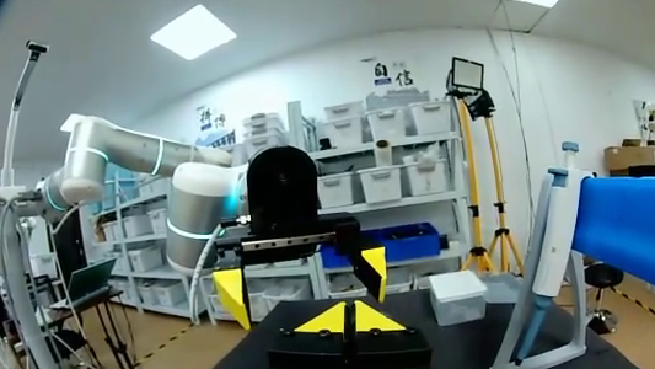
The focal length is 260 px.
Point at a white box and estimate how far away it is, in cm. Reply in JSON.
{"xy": [380, 182], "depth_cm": 171.5}
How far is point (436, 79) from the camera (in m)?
2.148
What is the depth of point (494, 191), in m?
2.134
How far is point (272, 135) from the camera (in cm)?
193.9
